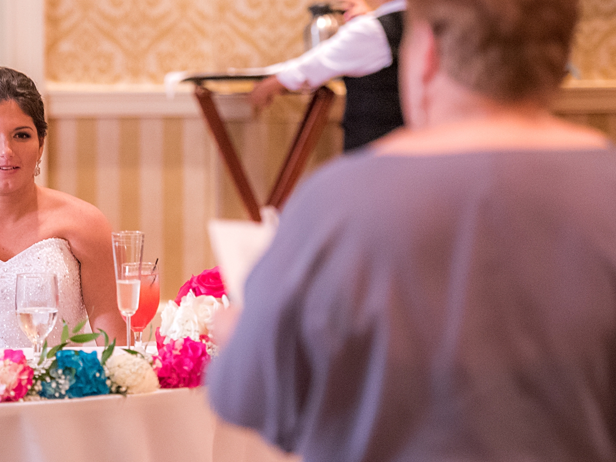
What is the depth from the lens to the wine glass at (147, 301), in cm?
405.1
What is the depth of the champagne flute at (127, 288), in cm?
400.3
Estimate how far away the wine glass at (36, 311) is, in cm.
388.6
